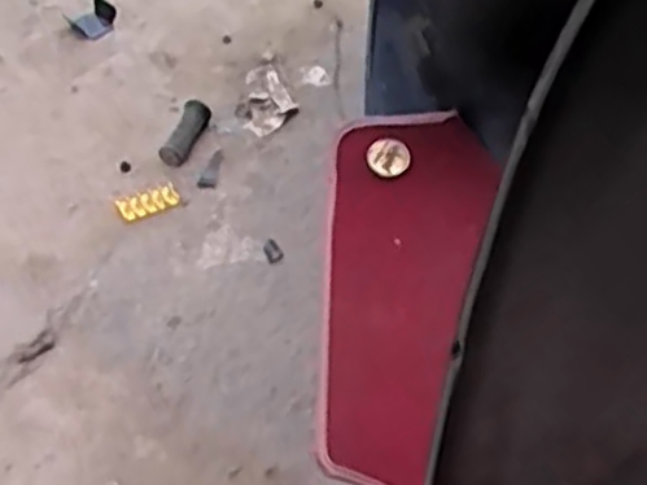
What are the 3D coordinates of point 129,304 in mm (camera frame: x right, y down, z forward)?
(-252, 80, 1154)

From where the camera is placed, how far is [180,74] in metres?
1.52

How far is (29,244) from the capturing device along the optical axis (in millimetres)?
1193

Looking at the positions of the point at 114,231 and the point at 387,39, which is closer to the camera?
the point at 387,39

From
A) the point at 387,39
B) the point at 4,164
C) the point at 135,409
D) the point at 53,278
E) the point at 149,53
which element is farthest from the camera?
the point at 149,53

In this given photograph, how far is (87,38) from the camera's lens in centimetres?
155.9

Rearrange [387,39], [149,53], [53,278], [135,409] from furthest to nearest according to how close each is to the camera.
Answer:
[149,53], [53,278], [135,409], [387,39]

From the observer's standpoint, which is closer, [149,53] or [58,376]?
[58,376]

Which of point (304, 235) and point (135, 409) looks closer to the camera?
point (135, 409)

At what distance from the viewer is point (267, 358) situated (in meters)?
1.10

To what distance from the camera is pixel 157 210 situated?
128.3 cm

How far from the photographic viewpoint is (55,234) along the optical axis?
1.23 metres

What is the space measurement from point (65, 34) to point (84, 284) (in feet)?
1.89

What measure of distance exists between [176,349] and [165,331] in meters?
0.03

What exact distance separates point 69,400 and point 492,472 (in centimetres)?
81.0

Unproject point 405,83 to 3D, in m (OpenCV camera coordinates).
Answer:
(0.084, -0.164, 0.909)

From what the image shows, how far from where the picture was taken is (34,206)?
1272mm

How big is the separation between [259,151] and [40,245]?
35.7cm

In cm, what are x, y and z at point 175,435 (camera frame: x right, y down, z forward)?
(-17.0, 22.2, 102.4)

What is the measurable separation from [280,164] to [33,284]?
39.3 centimetres

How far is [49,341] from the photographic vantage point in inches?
43.77

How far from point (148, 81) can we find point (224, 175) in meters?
0.29

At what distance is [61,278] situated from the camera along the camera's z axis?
3.860 ft
